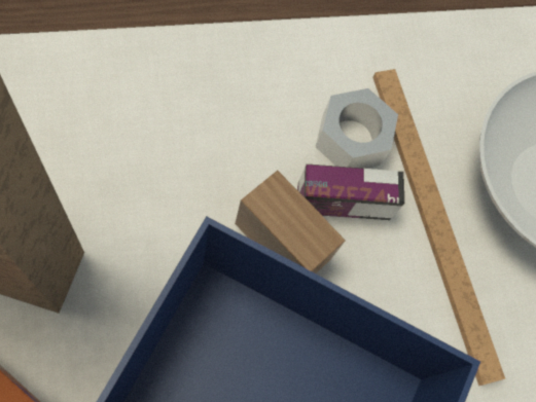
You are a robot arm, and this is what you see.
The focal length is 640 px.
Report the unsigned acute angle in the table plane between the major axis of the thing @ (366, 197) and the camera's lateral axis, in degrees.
1°
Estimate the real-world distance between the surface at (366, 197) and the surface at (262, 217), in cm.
5.7cm
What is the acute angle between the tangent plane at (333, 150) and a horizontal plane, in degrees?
90°
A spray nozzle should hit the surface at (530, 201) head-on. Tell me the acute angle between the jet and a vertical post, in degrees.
0°
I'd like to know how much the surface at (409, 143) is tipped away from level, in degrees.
0°
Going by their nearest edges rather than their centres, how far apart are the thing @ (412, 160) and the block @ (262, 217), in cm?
5.8cm
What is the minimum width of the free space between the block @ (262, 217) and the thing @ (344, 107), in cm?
4.1cm
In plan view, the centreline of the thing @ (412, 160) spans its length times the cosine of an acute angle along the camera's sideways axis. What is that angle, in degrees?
75°
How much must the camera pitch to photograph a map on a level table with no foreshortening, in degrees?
23°
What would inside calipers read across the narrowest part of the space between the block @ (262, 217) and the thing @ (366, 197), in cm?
0.5cm
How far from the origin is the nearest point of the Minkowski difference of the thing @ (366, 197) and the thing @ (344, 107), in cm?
0.8cm
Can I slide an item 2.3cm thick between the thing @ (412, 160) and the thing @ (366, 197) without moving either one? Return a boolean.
false
